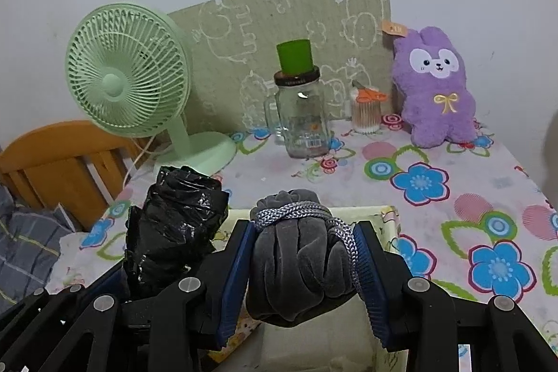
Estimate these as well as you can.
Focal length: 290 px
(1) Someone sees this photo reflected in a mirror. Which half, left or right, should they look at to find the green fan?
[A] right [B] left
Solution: A
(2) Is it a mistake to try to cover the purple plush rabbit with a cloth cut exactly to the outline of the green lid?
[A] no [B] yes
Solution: B
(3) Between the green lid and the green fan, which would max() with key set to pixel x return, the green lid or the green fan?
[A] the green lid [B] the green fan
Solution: A
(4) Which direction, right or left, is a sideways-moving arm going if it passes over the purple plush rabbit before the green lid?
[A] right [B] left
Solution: B
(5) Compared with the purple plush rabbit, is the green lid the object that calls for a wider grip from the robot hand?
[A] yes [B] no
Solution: B
